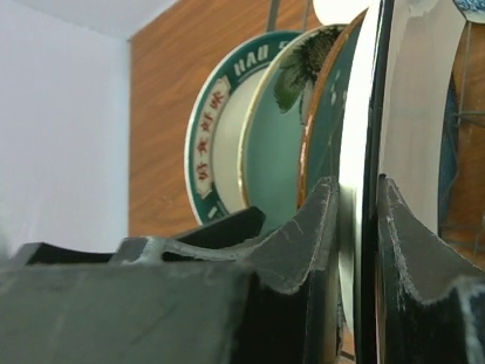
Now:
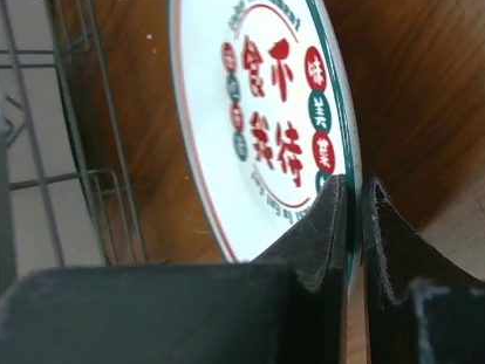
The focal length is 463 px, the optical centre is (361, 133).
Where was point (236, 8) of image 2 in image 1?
out of view
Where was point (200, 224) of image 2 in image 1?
out of view
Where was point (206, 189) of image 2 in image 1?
out of view
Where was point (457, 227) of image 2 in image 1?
out of view
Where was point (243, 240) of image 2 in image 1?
out of view
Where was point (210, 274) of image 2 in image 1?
on the gripper
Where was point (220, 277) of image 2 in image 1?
on the gripper
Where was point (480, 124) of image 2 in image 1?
out of view
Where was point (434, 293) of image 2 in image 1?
on the gripper
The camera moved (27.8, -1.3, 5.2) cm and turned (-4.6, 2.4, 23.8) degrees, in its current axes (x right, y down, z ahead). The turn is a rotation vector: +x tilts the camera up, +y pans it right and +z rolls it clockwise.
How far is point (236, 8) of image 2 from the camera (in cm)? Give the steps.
Same point in image 1: out of view, so can't triangulate
Depth ≈ 21.3 cm
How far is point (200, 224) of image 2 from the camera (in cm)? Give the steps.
Same point in image 1: out of view, so can't triangulate
Depth ≈ 30.8 cm
